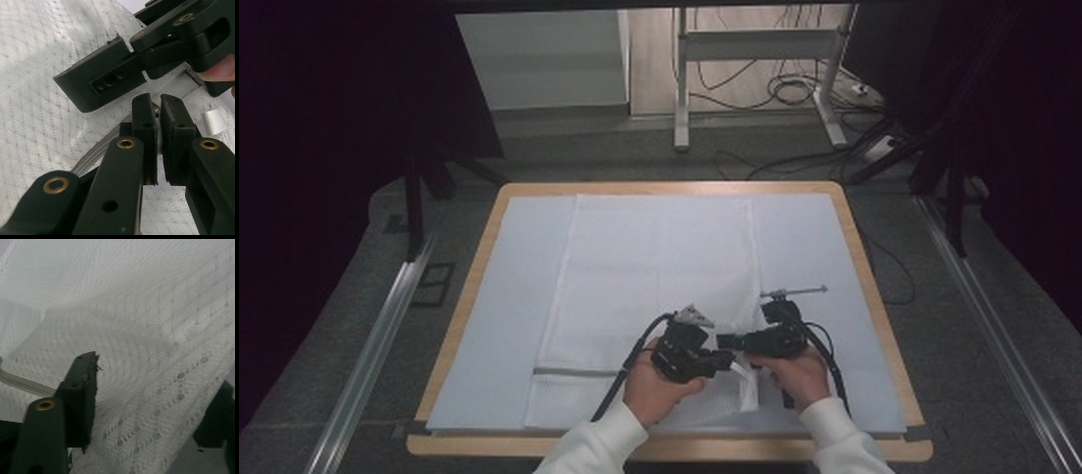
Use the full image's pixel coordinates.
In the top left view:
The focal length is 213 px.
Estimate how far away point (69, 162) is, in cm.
13.4
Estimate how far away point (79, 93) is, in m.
0.12
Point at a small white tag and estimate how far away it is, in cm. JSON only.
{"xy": [215, 120], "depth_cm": 14.0}
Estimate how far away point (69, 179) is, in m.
0.06
